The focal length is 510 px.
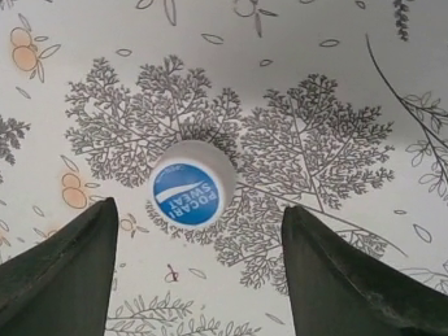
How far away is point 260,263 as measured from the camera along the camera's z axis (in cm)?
20.3

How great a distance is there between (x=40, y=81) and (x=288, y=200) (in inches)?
4.09

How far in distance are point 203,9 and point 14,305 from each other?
11.9 centimetres

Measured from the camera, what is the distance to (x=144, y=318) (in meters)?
0.230

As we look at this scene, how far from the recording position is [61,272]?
92mm

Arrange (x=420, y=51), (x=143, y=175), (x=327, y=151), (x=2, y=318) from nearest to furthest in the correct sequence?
1. (x=2, y=318)
2. (x=420, y=51)
3. (x=327, y=151)
4. (x=143, y=175)

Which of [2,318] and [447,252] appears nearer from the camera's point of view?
[2,318]

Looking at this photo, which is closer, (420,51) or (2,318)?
(2,318)

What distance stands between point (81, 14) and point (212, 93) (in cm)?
5.4

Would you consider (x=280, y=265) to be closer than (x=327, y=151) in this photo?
No

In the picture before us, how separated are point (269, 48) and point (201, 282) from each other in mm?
101

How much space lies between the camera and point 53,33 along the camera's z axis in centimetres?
18.2

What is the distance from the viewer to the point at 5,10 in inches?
7.19

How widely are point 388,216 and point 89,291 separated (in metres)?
0.113

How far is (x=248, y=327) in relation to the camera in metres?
0.218

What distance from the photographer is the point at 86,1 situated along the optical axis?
6.86 inches

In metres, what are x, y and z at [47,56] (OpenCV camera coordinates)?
(-0.066, -0.042, 0.186)

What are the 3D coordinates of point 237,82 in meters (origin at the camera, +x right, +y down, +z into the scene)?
(0.004, -0.029, 0.174)

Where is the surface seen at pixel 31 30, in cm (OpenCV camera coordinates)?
(-7.1, -5.1, 18.4)

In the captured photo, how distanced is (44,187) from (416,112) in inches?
5.79

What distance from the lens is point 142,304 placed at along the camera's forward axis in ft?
0.744

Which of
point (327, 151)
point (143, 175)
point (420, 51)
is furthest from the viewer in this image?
point (143, 175)

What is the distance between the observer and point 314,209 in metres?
0.188
